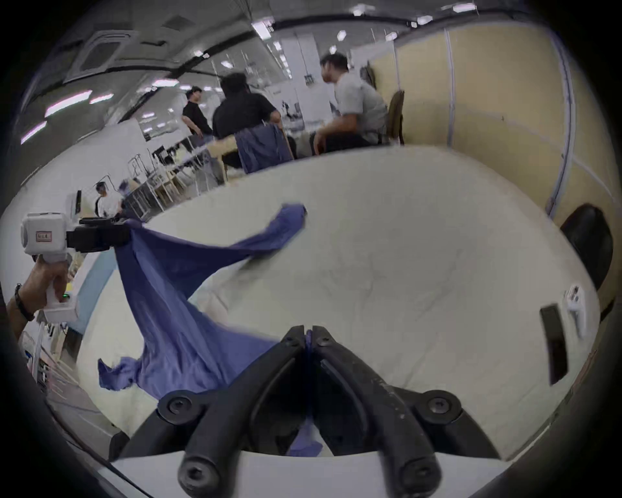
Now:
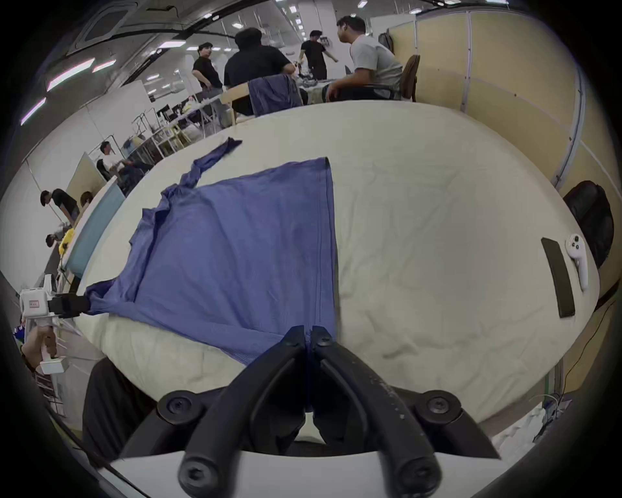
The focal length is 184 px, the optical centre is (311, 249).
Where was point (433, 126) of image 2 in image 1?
[428, 181]
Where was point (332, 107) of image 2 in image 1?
[321, 162]
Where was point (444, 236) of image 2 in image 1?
[442, 348]
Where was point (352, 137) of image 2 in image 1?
[346, 216]
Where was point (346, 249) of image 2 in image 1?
hidden
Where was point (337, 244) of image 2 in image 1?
hidden
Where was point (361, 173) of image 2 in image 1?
[359, 274]
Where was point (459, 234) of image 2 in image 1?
[457, 341]
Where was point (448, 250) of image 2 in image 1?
[445, 363]
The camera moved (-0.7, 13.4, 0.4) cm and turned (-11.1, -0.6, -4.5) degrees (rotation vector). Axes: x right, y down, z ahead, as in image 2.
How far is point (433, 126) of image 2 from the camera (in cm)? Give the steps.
Same point in image 1: (428, 181)
Lens distortion: too large to triangulate
Depth by eye ≈ 43.6 cm
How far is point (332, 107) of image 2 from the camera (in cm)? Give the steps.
Same point in image 1: (321, 162)
Lens distortion: too large to triangulate
Depth by eye ≈ 67.4 cm
